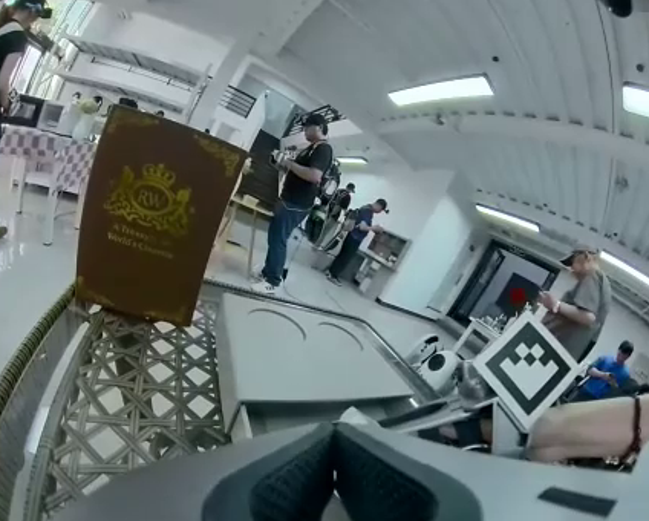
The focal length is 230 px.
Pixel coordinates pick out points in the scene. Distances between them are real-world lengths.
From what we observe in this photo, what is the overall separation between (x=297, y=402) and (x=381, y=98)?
12.923 feet

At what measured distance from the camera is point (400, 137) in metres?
3.826

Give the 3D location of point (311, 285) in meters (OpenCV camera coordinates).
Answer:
(-0.181, 0.344, 3.167)

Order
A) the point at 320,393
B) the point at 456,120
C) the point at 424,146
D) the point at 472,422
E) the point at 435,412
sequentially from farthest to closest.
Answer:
the point at 424,146 > the point at 456,120 > the point at 320,393 > the point at 435,412 > the point at 472,422

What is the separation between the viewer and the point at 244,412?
14.8 centimetres

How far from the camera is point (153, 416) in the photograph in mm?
146

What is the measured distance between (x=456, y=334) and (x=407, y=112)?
456.0 cm

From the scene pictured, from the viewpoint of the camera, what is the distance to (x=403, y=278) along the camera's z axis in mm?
4146

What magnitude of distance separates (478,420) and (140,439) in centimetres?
27.1

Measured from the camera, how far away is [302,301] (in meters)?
2.471

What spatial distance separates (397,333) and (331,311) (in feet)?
9.042

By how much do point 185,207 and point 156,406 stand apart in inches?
7.88

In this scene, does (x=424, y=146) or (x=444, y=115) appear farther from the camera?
(x=424, y=146)

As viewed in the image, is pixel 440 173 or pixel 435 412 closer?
pixel 435 412

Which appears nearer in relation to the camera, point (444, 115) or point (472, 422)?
point (472, 422)

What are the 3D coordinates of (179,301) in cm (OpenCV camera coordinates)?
(-17.8, 4.3, 25.5)

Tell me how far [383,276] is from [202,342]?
13.419ft

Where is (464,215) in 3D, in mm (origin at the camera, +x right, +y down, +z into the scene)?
(2743, -990, 4216)

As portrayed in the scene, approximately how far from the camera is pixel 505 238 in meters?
4.295

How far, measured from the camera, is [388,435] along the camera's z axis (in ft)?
0.230

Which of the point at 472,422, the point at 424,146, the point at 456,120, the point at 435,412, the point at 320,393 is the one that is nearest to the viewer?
the point at 472,422

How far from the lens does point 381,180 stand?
4.890 m

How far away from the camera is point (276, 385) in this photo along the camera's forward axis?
0.598ft
